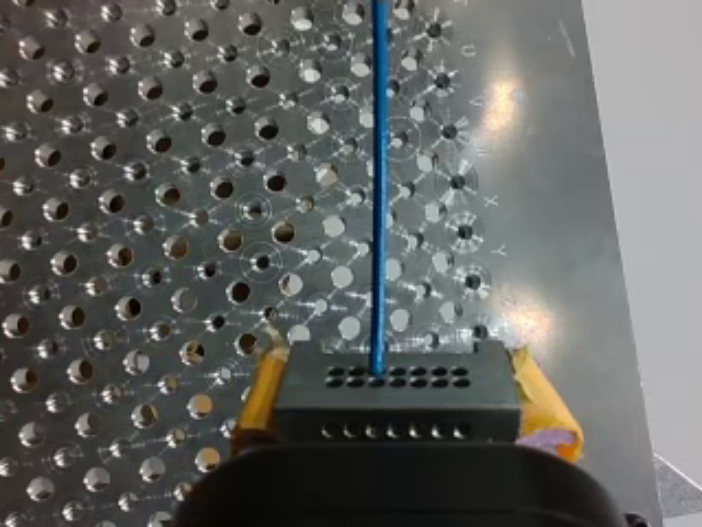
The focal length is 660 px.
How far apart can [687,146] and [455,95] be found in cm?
10.3

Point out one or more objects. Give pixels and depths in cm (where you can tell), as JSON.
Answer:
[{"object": "perforated table", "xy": [82, 220], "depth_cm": 25.1}, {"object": "blue cable", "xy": [378, 185]}, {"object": "black connector", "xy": [400, 389], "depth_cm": 10.6}]

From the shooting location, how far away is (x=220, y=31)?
0.257m

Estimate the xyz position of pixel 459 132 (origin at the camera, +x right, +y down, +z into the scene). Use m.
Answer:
(0.043, -0.052, 0.261)

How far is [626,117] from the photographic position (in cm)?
27.1

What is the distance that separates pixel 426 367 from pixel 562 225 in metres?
0.169

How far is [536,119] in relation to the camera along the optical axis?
26.3cm

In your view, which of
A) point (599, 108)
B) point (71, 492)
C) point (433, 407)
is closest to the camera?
point (433, 407)

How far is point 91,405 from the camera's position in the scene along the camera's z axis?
24.7cm

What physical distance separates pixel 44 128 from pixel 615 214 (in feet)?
0.736

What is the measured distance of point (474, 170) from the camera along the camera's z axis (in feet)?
0.855

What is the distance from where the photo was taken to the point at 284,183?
0.259 m

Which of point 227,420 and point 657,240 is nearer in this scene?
point 227,420

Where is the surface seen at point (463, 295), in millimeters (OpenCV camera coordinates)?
(44, 13, 258)

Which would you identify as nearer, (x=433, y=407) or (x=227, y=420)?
(x=433, y=407)

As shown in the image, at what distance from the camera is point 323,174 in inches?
10.16

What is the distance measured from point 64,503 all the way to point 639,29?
0.956ft

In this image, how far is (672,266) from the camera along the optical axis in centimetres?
27.3
